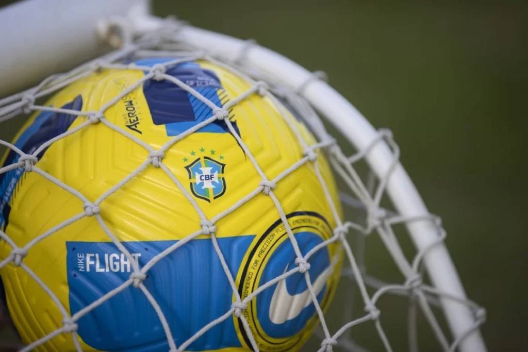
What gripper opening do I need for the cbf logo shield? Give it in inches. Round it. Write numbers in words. one inch
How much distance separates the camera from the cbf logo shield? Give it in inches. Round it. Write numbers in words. twenty-two inches
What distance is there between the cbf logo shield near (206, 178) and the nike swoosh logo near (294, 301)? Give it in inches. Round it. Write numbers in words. four inches
